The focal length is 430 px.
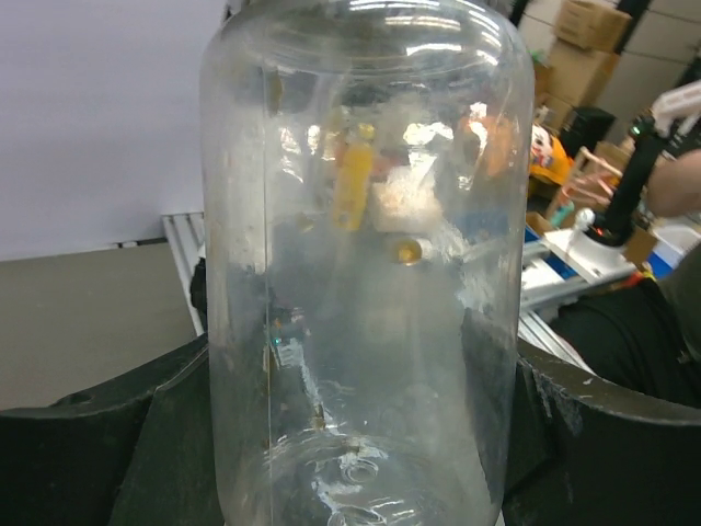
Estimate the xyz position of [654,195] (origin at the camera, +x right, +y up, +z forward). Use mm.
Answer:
(604, 138, 857)

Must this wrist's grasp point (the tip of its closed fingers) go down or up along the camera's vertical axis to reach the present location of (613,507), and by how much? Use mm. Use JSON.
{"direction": "down", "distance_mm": 17}

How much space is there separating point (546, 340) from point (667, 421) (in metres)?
0.79

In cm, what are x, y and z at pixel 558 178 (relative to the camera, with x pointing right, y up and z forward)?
(128.2, 54.4, 270.1)

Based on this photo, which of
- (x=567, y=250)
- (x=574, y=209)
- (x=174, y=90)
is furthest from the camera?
(x=574, y=209)

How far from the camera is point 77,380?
528mm

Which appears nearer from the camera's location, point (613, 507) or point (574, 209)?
point (613, 507)

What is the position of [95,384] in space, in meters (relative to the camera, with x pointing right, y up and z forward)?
(-0.327, -0.151, 0.531)

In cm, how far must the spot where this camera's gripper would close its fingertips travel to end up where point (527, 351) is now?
6.2

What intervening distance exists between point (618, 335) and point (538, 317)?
15.5 centimetres

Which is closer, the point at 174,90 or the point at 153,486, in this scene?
the point at 153,486

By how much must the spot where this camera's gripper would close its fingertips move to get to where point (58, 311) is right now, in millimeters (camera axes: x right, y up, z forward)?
(-423, -49, 452)

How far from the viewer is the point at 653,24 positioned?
10.839 ft

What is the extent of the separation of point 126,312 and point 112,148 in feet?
0.86

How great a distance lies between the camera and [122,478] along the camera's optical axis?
0.217 ft

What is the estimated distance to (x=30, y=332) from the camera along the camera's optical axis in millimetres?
566

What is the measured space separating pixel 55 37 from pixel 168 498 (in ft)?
2.24

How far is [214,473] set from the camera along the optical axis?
0.338 feet

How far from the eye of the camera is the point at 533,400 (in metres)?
0.08

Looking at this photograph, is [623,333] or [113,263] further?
[623,333]

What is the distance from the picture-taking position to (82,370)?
1.773 feet

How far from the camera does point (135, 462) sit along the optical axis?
70mm

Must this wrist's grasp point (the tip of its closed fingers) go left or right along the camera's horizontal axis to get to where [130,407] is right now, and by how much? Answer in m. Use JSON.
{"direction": "left", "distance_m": 0.038}

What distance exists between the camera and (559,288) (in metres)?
0.85

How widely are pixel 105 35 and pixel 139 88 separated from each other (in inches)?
3.12

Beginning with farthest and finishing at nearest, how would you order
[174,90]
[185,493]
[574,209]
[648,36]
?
1. [648,36]
2. [574,209]
3. [174,90]
4. [185,493]

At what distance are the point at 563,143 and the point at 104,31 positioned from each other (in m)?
3.19
